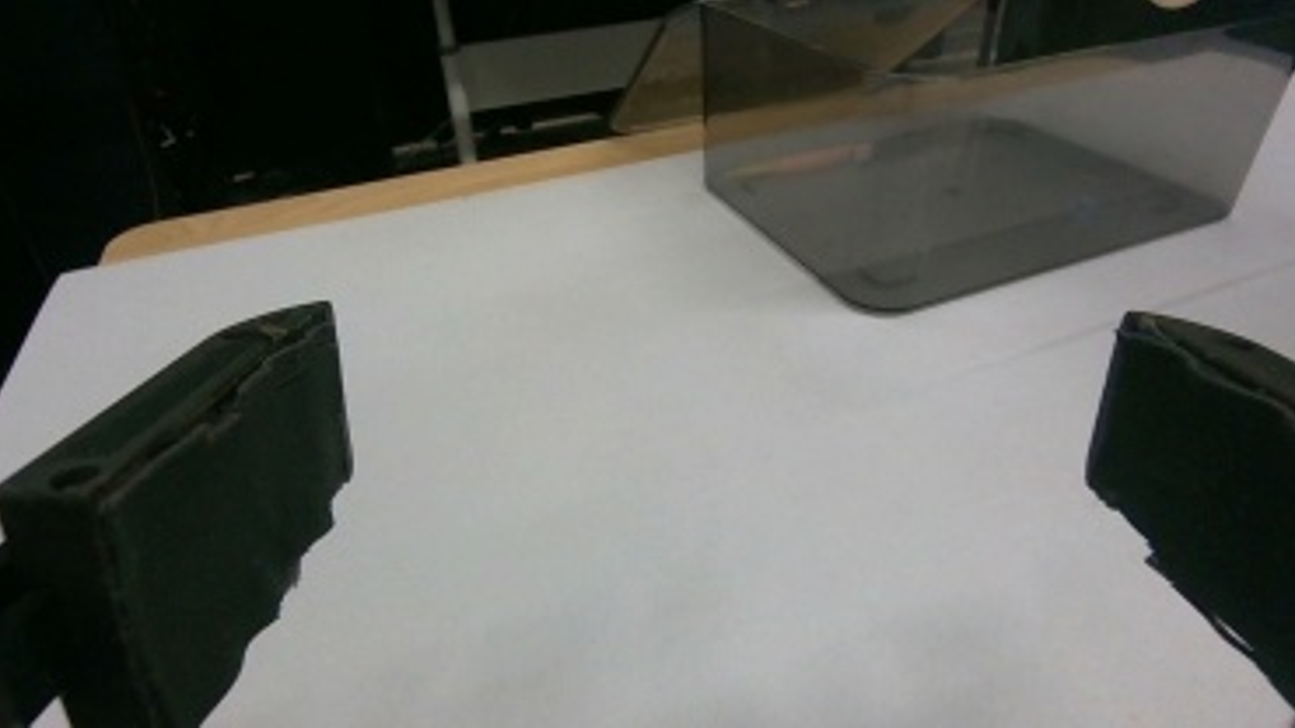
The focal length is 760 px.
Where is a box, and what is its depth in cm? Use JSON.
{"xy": [995, 152], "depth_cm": 28.4}
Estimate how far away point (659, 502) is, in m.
0.234
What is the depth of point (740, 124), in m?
0.365
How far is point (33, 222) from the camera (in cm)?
115.6
